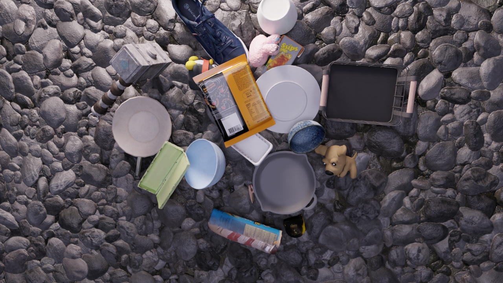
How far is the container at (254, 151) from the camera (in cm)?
108.2
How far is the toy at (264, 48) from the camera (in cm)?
102.7
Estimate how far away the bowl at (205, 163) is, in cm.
109.7
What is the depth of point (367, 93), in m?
0.94
